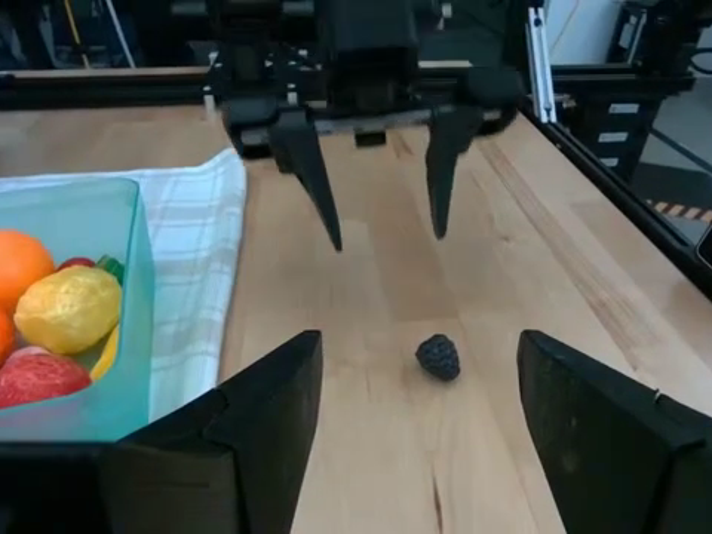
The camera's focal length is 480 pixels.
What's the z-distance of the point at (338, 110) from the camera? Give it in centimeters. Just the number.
30.4
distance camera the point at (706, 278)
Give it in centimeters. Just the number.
34.2
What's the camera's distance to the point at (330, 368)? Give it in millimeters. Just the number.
288
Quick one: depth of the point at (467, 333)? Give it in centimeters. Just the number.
30.8
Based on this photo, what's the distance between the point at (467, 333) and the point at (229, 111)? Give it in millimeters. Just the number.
201
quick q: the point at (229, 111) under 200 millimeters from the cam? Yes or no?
No.
